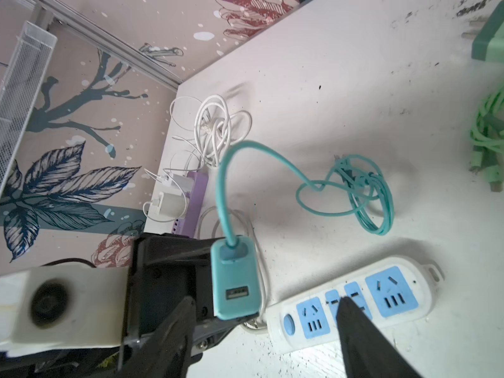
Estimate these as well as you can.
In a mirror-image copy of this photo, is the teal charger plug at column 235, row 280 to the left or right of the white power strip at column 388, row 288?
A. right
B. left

A. right

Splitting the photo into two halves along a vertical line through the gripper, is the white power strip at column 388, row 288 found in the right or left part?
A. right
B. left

A. right

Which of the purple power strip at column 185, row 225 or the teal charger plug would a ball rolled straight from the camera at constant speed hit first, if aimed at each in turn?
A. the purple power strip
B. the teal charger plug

B. the teal charger plug

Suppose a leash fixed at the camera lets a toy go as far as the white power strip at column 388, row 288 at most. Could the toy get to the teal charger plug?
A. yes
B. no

A. yes

